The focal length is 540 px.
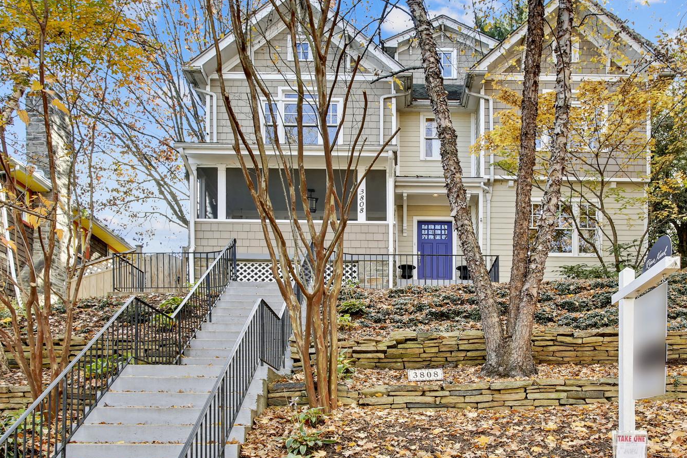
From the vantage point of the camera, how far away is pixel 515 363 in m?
6.51

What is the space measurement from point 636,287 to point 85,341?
779 centimetres

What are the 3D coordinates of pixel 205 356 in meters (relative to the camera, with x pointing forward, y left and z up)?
(7.65, 1.84, -1.73)

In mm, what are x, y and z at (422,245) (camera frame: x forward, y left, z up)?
(16096, -2456, -480)

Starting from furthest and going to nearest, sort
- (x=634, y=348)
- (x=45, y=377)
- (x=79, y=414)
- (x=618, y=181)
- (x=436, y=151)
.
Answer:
(x=436, y=151) → (x=618, y=181) → (x=45, y=377) → (x=79, y=414) → (x=634, y=348)

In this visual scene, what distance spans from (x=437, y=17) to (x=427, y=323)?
10685mm

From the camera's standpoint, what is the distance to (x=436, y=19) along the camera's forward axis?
16473mm

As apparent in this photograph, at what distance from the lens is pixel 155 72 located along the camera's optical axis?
17780mm

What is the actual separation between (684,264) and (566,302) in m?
10.7

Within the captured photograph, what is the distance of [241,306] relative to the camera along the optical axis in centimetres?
947

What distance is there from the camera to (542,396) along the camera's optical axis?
597 centimetres

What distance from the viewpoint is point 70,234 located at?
21.1 ft

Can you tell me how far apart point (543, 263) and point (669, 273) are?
9.35 ft

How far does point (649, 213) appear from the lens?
45.7 ft

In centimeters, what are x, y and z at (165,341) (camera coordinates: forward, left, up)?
(768, 235, -152)

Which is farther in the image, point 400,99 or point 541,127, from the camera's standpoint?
point 400,99

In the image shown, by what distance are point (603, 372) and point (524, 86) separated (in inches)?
158

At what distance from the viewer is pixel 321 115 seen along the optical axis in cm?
508

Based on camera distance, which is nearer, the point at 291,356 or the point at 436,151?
the point at 291,356

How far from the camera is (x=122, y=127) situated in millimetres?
17324

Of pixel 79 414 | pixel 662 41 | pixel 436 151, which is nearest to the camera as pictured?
pixel 79 414

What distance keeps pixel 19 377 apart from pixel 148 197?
12025mm

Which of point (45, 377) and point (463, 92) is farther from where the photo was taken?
point (463, 92)
